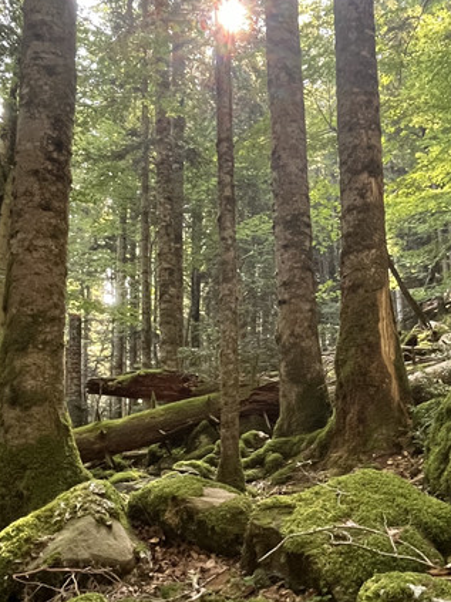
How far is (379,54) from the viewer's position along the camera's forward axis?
16.9 m

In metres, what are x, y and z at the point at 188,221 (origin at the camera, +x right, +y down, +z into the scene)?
(-1.62, -3.55, 25.60)

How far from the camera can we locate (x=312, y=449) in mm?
7213

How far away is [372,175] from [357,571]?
526 centimetres

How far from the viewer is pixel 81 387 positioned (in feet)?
72.9

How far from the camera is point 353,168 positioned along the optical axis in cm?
750

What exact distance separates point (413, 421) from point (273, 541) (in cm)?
315

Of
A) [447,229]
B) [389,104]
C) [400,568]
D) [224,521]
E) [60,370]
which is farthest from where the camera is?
[447,229]

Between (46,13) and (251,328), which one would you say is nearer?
(46,13)

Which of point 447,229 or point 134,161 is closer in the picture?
point 134,161

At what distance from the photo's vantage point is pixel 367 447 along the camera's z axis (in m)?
6.53

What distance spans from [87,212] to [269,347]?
34.0 feet

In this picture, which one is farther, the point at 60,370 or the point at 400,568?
the point at 60,370

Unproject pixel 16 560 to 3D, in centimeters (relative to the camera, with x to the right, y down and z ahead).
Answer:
(-158, 197, 423)

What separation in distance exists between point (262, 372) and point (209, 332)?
99.9 inches

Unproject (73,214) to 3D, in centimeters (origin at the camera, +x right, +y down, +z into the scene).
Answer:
(-554, -314, 2109)

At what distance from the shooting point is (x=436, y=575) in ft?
10.9

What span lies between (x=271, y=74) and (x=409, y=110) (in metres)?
9.36

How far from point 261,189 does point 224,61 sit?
1821 cm

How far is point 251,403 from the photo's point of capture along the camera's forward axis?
10.9m

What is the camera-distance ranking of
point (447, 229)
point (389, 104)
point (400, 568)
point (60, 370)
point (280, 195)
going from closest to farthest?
point (400, 568) → point (60, 370) → point (280, 195) → point (389, 104) → point (447, 229)

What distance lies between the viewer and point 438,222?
72.0ft

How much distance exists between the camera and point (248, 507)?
207 inches
